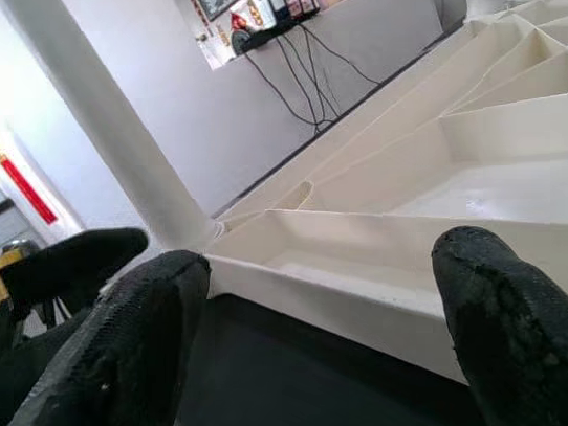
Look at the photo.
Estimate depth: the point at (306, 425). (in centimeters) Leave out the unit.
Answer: 16.2
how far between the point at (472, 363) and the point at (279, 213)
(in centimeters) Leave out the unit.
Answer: 19.8
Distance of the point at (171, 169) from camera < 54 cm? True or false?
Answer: true
